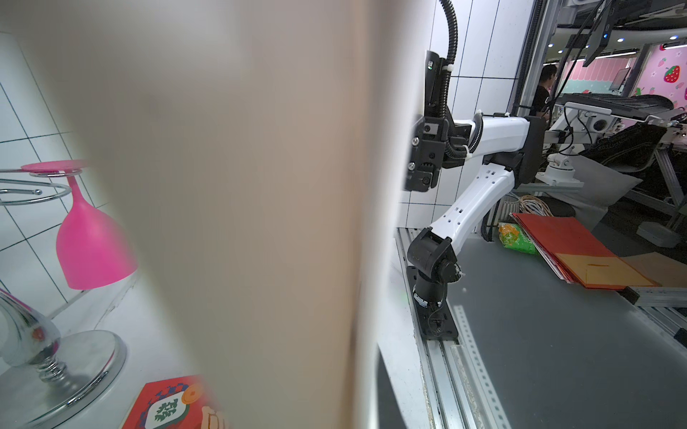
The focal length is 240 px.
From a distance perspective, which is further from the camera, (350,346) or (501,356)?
(501,356)

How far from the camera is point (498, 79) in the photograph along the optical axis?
0.590m

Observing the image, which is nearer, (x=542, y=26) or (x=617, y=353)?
(x=617, y=353)

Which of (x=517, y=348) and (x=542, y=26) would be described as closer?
(x=517, y=348)

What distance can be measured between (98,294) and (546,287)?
0.993 meters

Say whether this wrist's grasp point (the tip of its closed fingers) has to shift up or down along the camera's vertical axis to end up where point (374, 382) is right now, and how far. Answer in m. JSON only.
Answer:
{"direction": "down", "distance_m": 0.193}

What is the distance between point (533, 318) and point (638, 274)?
0.330m

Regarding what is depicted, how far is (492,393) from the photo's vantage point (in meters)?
0.369

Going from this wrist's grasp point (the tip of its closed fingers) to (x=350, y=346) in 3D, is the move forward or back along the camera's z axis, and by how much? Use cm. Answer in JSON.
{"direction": "forward", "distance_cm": 4.5}

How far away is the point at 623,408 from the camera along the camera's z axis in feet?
1.164

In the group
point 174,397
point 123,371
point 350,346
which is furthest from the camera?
point 123,371

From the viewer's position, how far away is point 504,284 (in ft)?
1.899

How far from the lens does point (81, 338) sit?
0.400m

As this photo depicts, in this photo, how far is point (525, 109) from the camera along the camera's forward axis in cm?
59.5

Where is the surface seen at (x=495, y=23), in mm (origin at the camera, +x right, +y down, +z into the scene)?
(315, -407, 544)

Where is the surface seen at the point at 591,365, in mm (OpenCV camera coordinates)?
(402, 240, 410)

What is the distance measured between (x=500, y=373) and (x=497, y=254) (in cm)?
35.8

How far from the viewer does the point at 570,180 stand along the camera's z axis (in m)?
1.100

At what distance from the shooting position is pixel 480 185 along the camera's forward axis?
18.52 inches

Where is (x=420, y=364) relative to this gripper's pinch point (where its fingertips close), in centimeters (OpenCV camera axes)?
(11.0, 18.5, 31.2)

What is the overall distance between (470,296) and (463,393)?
21.5 cm

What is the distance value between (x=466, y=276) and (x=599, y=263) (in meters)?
0.332

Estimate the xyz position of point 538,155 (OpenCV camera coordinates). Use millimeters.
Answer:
(340, -105, 450)

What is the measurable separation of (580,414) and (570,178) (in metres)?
1.090

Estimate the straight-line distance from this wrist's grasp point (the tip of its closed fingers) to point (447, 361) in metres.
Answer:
0.399

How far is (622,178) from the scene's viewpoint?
1.229 metres

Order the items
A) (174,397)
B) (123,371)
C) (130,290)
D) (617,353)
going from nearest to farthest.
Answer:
(174,397) < (123,371) < (617,353) < (130,290)
